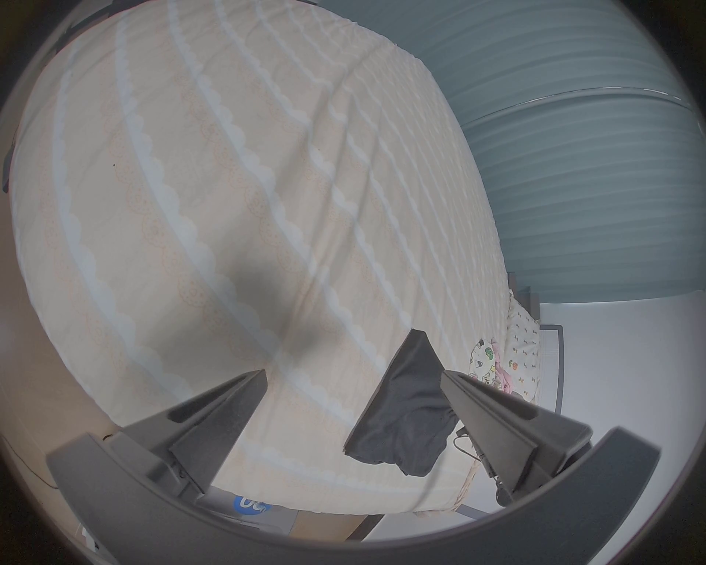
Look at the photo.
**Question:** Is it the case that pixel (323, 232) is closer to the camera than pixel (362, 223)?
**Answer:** yes

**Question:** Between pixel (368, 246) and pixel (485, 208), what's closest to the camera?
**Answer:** pixel (368, 246)

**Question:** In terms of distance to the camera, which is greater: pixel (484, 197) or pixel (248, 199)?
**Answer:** pixel (484, 197)

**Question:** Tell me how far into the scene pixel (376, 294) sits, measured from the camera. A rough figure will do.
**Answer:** about 24 cm

